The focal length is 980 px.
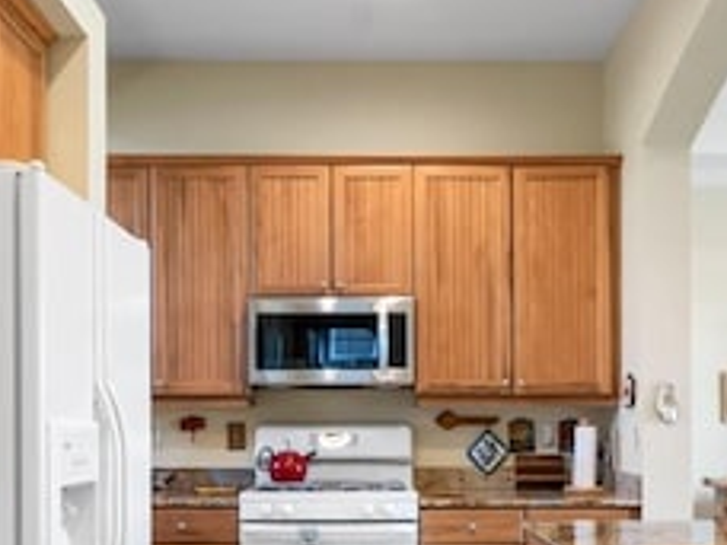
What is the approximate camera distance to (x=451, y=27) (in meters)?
4.47

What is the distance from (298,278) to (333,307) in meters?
0.23

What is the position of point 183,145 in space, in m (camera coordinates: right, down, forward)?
(-0.84, -0.59, 4.94)

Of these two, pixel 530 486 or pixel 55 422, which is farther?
pixel 530 486

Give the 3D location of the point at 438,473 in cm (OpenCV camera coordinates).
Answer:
(37, 99, 469)

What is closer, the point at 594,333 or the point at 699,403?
the point at 594,333

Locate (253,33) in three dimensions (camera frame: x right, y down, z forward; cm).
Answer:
(-47, -105, 461)

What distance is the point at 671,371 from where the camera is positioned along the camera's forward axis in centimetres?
401

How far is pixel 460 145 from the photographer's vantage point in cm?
482

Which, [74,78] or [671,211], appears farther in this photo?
[671,211]

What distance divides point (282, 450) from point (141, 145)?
163 cm

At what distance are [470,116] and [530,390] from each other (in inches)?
54.4

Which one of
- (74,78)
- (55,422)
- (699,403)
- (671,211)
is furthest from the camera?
(699,403)

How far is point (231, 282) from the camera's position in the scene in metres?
4.59

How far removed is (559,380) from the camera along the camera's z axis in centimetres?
442

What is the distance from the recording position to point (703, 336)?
20.4ft

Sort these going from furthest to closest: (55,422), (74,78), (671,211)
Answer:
(671,211) → (74,78) → (55,422)

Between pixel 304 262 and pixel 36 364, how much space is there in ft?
8.01

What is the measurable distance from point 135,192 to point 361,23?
1.28 m

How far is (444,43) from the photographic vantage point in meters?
4.65

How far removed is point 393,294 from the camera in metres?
4.53

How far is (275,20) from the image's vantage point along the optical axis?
446 cm

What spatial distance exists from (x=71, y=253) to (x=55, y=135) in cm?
94
